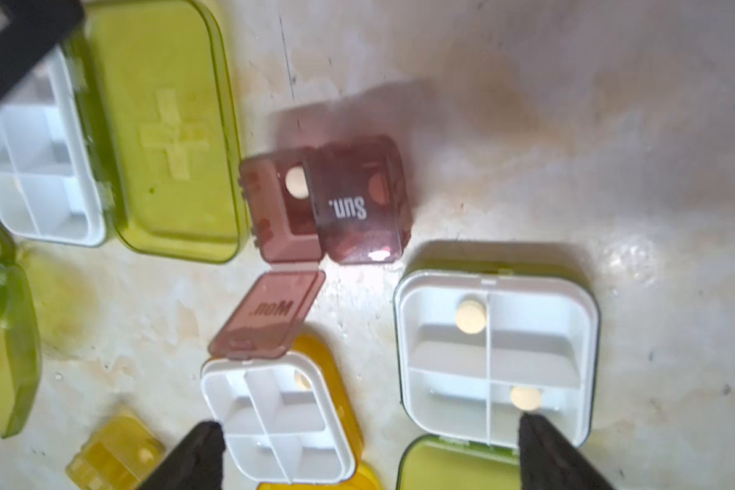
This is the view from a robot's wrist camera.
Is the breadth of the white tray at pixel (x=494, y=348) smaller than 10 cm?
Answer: yes
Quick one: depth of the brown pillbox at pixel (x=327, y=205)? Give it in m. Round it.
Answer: It's 0.14 m away.
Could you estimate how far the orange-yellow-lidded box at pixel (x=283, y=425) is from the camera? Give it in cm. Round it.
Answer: I'd say 19 cm.
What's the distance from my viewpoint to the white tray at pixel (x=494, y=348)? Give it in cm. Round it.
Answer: I'd estimate 15 cm.
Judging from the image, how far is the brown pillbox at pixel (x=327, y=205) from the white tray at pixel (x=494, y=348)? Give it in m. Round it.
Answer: That's roughly 0.08 m.
